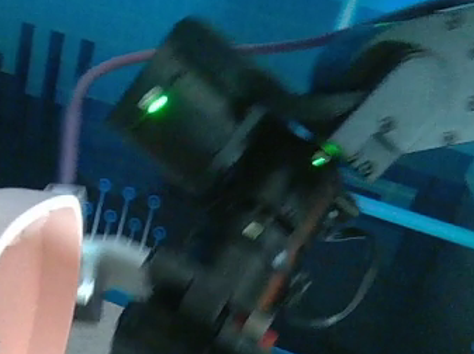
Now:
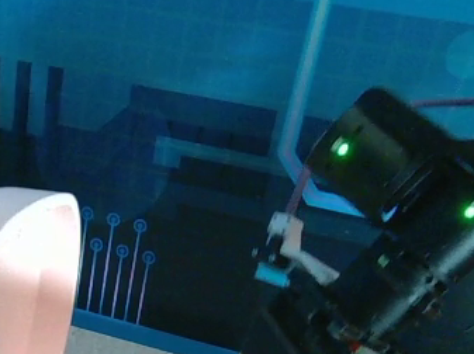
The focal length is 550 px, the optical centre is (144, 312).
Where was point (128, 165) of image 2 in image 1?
hidden
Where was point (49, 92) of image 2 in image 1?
[80, 63]
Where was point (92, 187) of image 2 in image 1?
[110, 160]
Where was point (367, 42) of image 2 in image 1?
hidden
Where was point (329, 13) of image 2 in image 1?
[356, 14]
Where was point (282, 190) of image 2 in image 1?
hidden
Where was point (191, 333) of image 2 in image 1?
hidden
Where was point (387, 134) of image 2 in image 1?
moved
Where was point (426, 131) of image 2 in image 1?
moved
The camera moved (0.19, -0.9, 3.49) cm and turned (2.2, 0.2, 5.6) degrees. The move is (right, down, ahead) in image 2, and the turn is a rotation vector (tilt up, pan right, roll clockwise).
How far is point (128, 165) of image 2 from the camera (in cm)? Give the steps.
Match in image 1: hidden, so can't triangulate
Depth by eye ≈ 67.6 cm
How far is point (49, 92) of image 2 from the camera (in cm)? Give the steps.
Match in image 1: (80, 63)
Lens distortion: small
With the camera's turn undone = (80, 63) rotated by (-2.2, -0.2, -5.6) degrees = (57, 95)
Parallax in x = 57 - 49 = 8 px, too small to triangulate
Depth by eye ≈ 67.1 cm
